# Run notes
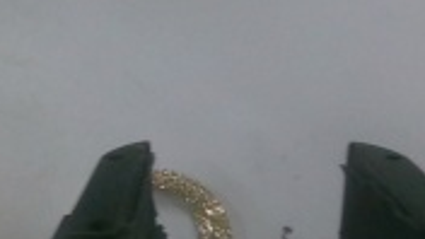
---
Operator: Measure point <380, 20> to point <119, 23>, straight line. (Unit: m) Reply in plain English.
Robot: roughly 0.104 m
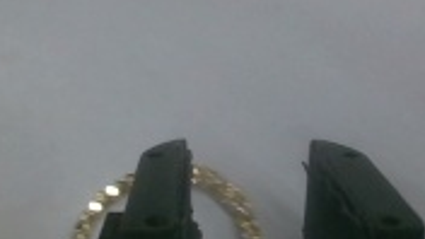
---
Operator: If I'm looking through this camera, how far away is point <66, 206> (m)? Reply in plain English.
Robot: 0.129 m from the camera.
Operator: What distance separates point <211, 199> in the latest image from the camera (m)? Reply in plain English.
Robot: Depth: 0.126 m.
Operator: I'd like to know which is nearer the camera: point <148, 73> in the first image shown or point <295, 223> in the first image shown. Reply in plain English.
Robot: point <295, 223> in the first image shown
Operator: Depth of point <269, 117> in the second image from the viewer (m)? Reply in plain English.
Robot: I'd say 0.140 m.
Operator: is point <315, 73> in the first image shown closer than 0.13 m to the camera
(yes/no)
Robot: no
